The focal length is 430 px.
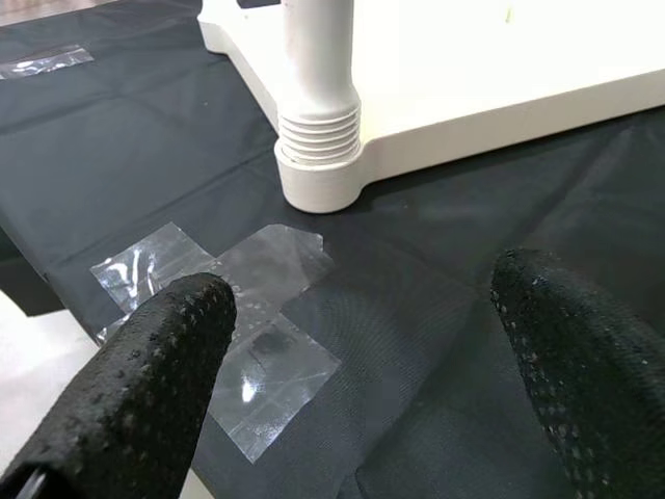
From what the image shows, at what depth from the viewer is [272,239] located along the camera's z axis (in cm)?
23.7

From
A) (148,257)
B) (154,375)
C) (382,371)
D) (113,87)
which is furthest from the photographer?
(113,87)

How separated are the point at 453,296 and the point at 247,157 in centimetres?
17.7

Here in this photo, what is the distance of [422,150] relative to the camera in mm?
259

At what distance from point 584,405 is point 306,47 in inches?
6.95

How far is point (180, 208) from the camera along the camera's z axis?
26.1cm

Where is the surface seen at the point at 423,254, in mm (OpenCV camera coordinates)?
(46, 5, 225)

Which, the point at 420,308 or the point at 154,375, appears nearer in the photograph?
the point at 154,375

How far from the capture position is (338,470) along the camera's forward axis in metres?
0.147

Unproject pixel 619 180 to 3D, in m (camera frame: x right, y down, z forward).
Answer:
(0.182, -0.040, 0.271)

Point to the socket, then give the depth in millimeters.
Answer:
[318, 172], 231 millimeters

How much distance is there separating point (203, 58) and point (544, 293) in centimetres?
45.2

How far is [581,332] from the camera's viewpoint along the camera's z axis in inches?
2.75

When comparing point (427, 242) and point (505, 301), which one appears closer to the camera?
point (505, 301)

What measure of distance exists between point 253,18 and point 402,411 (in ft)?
1.327

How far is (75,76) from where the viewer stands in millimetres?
419

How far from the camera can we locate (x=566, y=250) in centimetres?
22.5

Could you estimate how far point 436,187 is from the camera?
0.884ft
